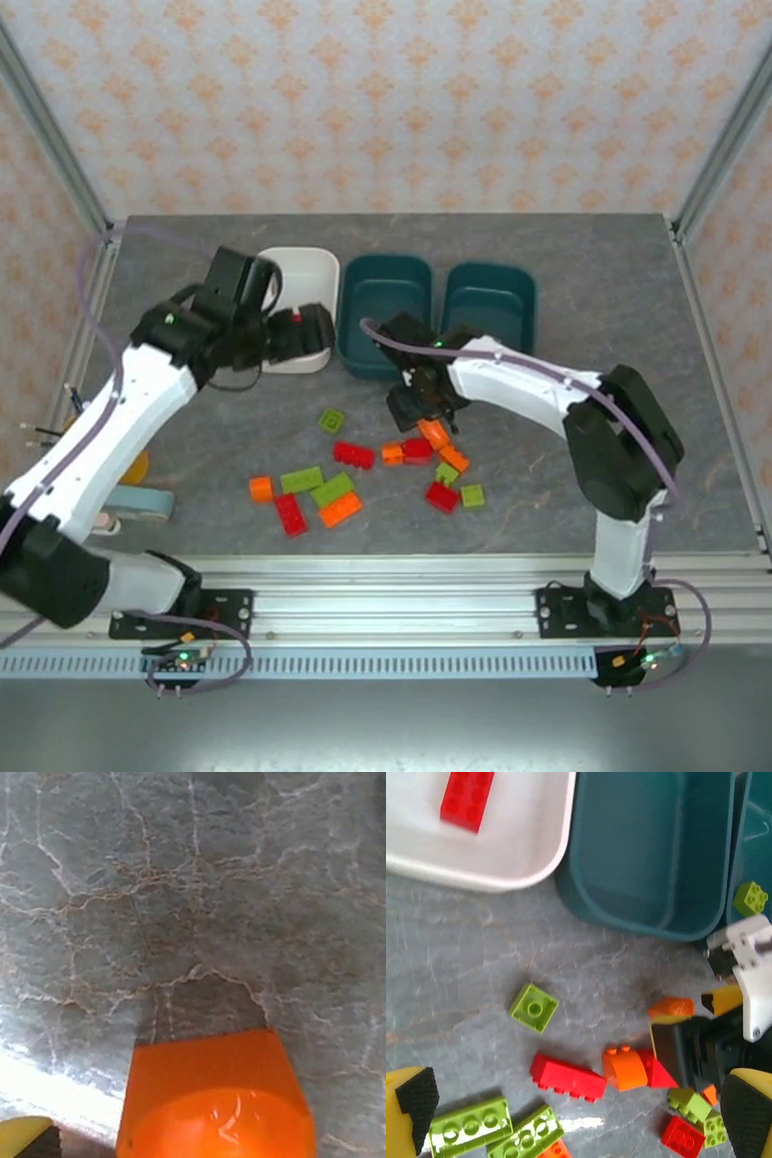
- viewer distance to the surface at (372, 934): 12 centimeters
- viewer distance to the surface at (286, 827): 11 centimeters
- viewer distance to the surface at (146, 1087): 10 centimeters
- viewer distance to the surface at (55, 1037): 12 centimeters
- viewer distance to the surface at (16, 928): 12 centimeters
